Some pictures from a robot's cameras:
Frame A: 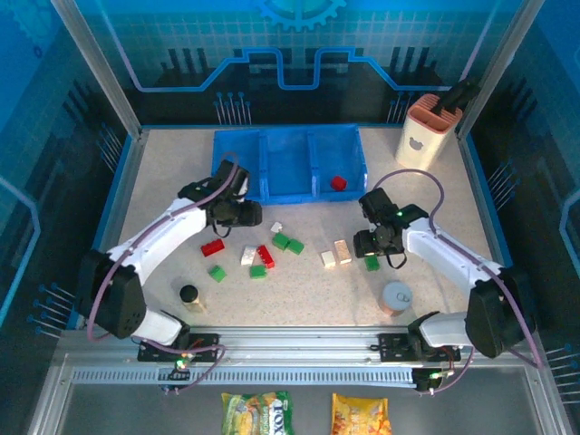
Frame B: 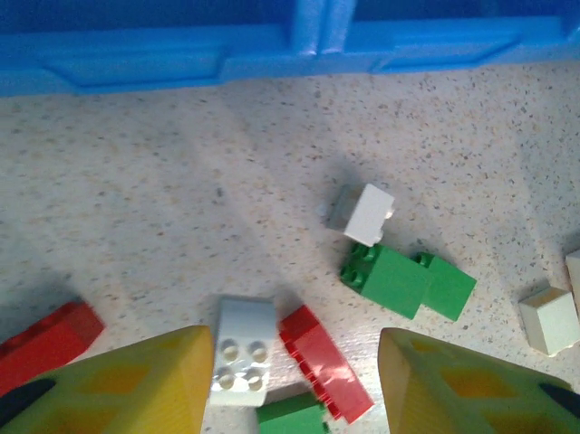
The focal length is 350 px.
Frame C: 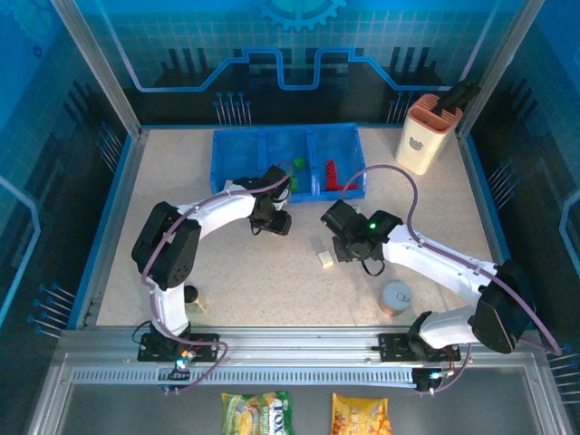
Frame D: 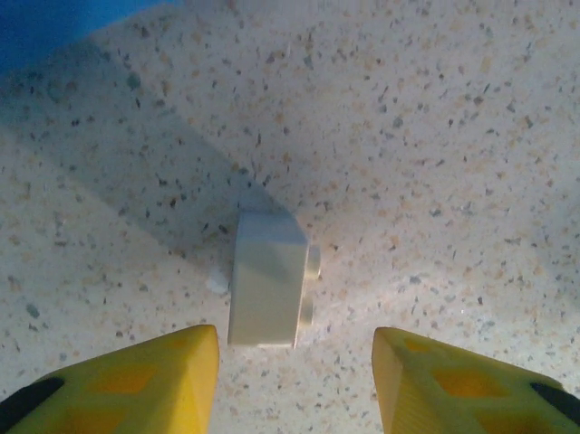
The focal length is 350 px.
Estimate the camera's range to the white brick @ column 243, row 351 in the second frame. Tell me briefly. Around 19.7 centimetres.
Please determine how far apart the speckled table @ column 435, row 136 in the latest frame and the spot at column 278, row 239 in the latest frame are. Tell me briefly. Straight line: 6.9 centimetres.
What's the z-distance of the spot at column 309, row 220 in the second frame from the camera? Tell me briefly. Its depth is about 22.1 centimetres.
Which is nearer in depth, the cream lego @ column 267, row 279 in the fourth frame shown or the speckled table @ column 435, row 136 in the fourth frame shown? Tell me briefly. It's the cream lego.
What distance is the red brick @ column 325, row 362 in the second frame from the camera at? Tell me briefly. The red brick @ column 325, row 362 in the second frame sits about 19.6 centimetres away.
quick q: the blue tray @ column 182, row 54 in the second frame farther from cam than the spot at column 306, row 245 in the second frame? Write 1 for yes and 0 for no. 0
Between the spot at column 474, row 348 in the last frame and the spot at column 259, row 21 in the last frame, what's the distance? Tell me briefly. Straight line: 14.5 centimetres.
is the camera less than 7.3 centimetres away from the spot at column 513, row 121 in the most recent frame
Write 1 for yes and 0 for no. 0
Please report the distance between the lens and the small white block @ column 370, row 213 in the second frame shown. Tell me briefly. Close to 19.6 centimetres.
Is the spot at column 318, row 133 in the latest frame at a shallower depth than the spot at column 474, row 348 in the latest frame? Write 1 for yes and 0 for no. 1
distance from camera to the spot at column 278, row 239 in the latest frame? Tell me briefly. 9.3 centimetres.
